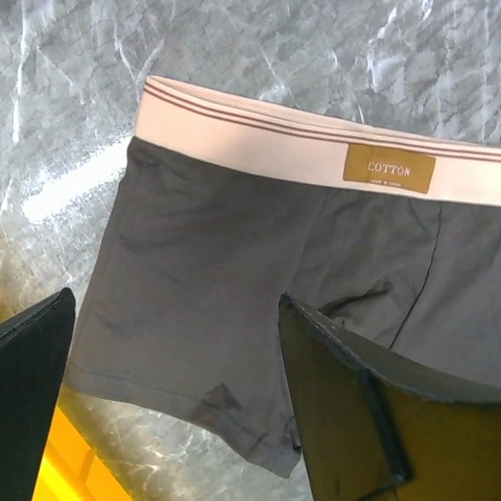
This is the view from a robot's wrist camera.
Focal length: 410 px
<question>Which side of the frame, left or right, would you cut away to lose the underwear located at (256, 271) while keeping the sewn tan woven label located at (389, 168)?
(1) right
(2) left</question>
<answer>2</answer>
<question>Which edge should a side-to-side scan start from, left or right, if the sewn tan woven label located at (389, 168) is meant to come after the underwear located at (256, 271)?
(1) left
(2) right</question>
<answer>1</answer>
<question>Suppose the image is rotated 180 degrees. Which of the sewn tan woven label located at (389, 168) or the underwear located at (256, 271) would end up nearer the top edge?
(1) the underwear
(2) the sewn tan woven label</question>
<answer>1</answer>
